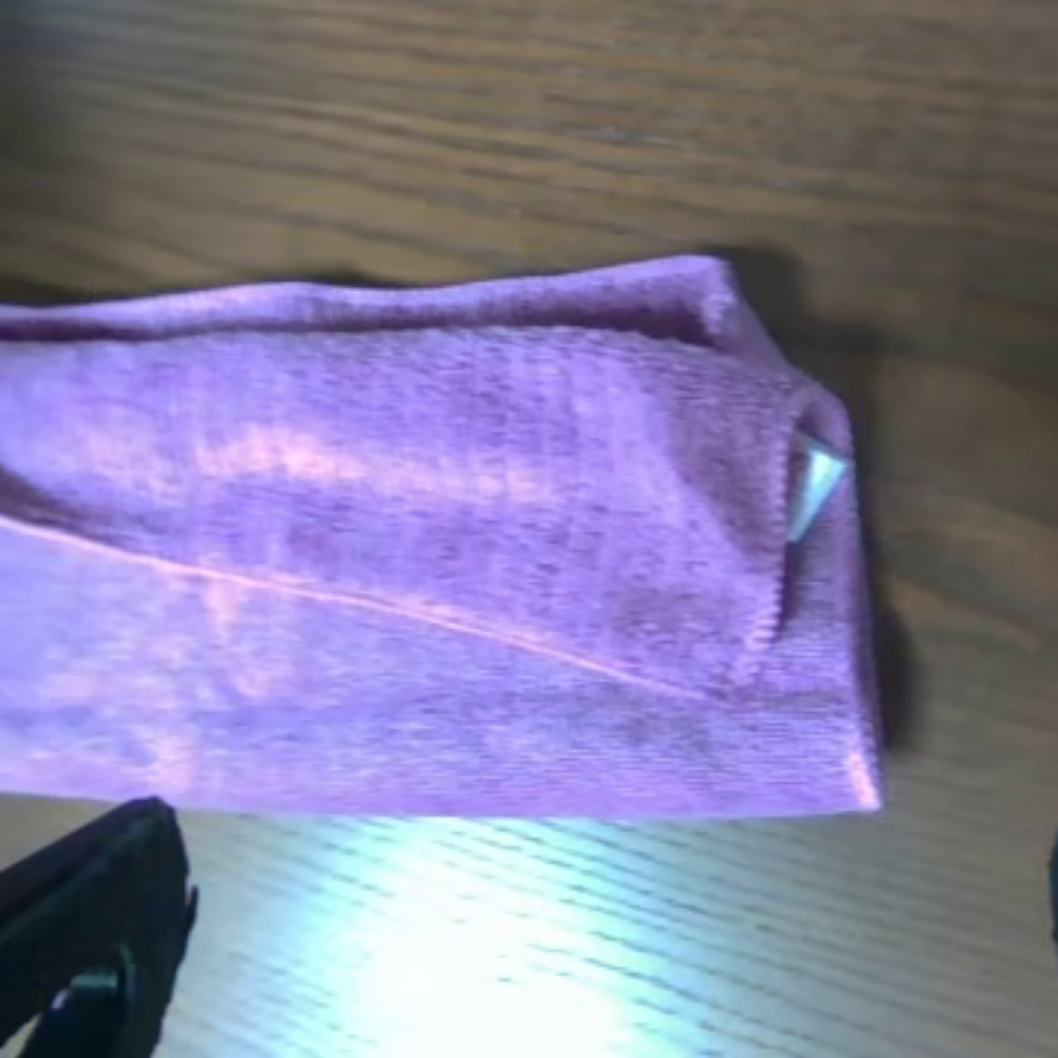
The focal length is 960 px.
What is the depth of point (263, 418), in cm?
21.2
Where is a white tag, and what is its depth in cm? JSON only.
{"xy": [821, 459], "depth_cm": 17.9}
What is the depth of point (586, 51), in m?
0.216
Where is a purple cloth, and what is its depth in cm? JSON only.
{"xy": [292, 548], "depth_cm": 21.5}
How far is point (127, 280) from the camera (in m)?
0.245
